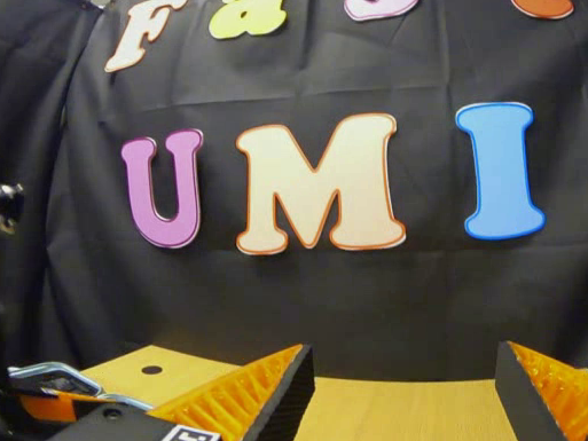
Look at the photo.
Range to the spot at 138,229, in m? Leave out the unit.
0.99
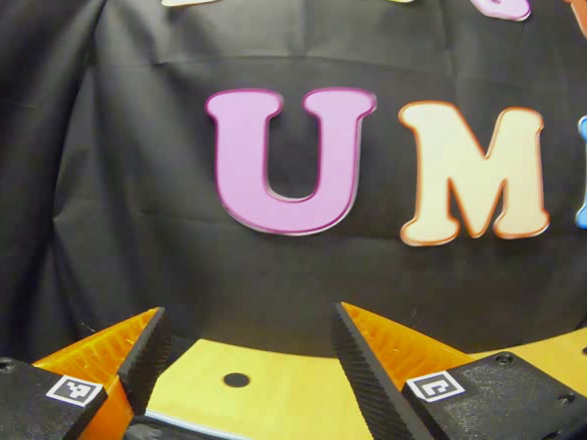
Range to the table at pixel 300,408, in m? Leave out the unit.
0.48
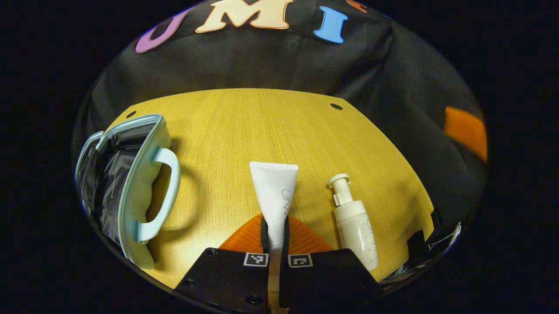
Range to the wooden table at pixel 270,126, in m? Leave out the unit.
0.32
